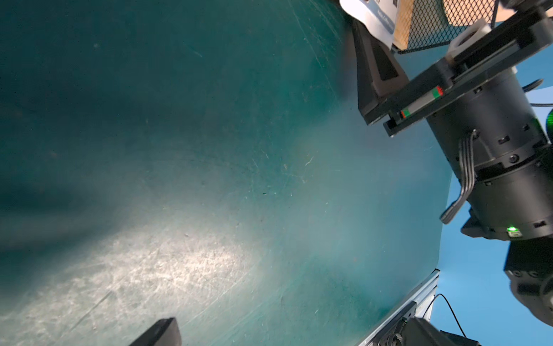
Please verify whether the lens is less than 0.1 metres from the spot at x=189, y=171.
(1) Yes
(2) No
(2) No
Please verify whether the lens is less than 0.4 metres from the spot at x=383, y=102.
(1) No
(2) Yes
(2) Yes
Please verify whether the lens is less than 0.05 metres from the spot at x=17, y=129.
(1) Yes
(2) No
(2) No
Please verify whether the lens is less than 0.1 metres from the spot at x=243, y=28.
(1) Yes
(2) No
(2) No
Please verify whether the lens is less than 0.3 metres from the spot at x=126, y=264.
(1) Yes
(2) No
(1) Yes
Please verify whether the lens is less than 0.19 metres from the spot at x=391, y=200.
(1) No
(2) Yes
(1) No
